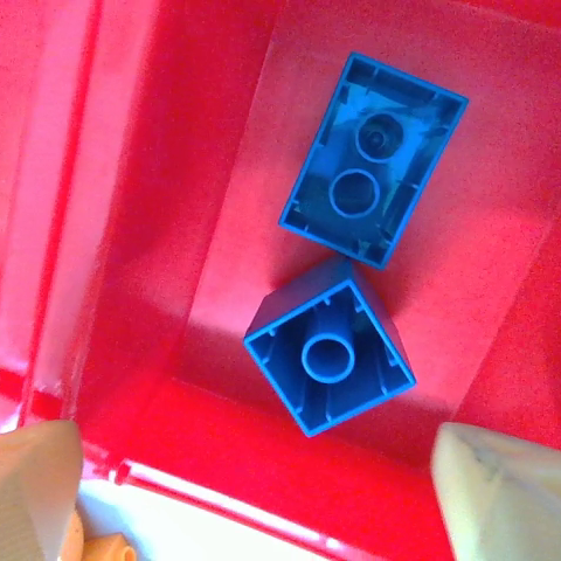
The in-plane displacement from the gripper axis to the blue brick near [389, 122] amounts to 1.4 in right and 2.1 in up.
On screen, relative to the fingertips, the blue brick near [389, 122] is higher.
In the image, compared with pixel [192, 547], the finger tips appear higher.
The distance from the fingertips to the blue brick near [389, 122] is 3.6 in.
